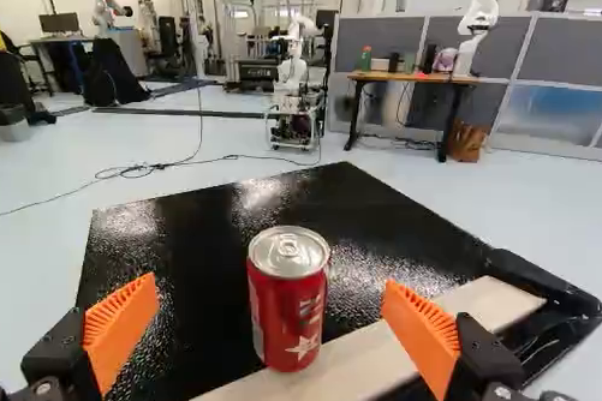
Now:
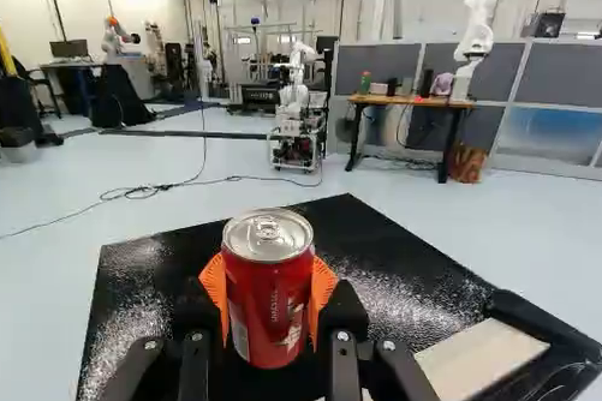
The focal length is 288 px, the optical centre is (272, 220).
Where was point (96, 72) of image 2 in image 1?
[88, 48]
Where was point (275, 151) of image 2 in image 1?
[273, 130]
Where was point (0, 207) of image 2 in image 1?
out of view
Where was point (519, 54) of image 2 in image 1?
[524, 29]
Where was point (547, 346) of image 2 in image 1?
[543, 301]
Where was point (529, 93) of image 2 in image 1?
[532, 69]
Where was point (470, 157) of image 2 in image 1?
[470, 137]
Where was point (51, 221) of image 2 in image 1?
[46, 200]
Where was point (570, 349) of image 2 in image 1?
[566, 305]
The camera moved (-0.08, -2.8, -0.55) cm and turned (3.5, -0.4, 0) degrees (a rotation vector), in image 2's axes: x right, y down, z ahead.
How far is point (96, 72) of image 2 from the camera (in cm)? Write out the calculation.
Same point in image 1: (88, 48)
Lens distortion: small
With the camera's turn undone = (88, 48) rotated by (-3.5, 0.4, 0) degrees = (97, 72)
Shift in x = 97 − 96 = 1 px, too small to triangulate
Depth ≈ 558.9 cm
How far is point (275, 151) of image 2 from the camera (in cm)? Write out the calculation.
Same point in image 1: (273, 130)
Lens distortion: small
With the camera's turn undone = (273, 130) rotated by (-3.5, 0.4, 0) degrees = (275, 149)
Shift in y = 149 − 151 = -2 px, too small to triangulate
Depth ≈ 312.7 cm
